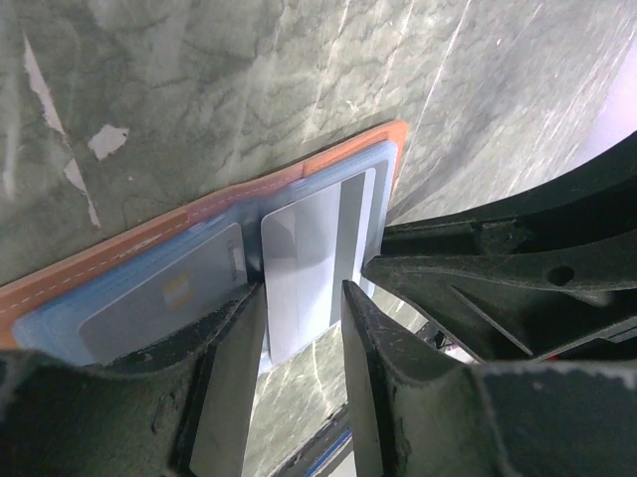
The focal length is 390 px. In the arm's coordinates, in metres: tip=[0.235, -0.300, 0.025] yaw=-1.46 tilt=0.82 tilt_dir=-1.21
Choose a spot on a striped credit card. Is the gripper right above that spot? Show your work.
Striped credit card: pixel (317, 224)
Spot straight below the gripper: (299, 274)
Gap right in the picture ≈ 0.010 m
Gap up in the picture ≈ 0.020 m
Picture right, in the arm's axes = (cos(yaw), sin(yaw)) = (cos(-1.46), sin(-1.46)) = (0.111, -0.994)
Picture up, in the arm's axes = (-sin(yaw), cos(yaw)) = (0.994, 0.111)
Move = gap right × picture right + gap up × picture up = 0.010 × (0.111, -0.994) + 0.020 × (0.994, 0.111) = (0.021, -0.008) m
Goal = tip + move = (0.235, -0.300) + (0.021, -0.008) = (0.256, -0.308) m
Length of the move = √(0.021² + (-0.008)²) = 0.022 m
Lined up (within 0.02 m)? 0.022 ≥ 0.02, so no
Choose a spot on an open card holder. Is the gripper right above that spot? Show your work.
Open card holder: pixel (118, 247)
Spot straight below the gripper: (299, 274)
Gap right in the picture ≈ -0.055 m
Gap up in the picture ≈ 0.044 m
Picture right, in the arm's axes = (cos(yaw), sin(yaw)) = (cos(-1.46), sin(-1.46)) = (0.111, -0.994)
Picture up, in the arm's axes = (-sin(yaw), cos(yaw)) = (0.994, 0.111)
Move = gap right × picture right + gap up × picture up = -0.055 × (0.111, -0.994) + 0.044 × (0.994, 0.111) = (0.038, 0.060) m
Goal = tip + move = (0.235, -0.300) + (0.038, 0.060) = (0.273, -0.240) m
Length of the move = √(0.038² + 0.060²) = 0.071 m
Lined up (within 0.02 m)? 0.071 ≥ 0.02, so no
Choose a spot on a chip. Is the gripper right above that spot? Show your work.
Chip: pixel (164, 302)
Spot straight below the gripper: (299, 274)
Gap right in the picture ≈ -0.051 m
Gap up in the picture ≈ 0.024 m, after correcting for the viewing angle (in raw pixels, the point is below the landing spot)
Picture right, in the arm's axes = (cos(yaw), sin(yaw)) = (cos(-1.46), sin(-1.46)) = (0.111, -0.994)
Picture up, in the arm's axes = (-sin(yaw), cos(yaw)) = (0.994, 0.111)
Move = gap right × picture right + gap up × picture up = -0.051 × (0.111, -0.994) + 0.024 × (0.994, 0.111) = (0.018, 0.053) m
Goal = tip + move = (0.235, -0.300) + (0.018, 0.053) = (0.253, -0.247) m
Length of the move = √(0.018² + 0.053²) = 0.056 m
Lined up (within 0.02 m)? 0.056 ≥ 0.02, so no
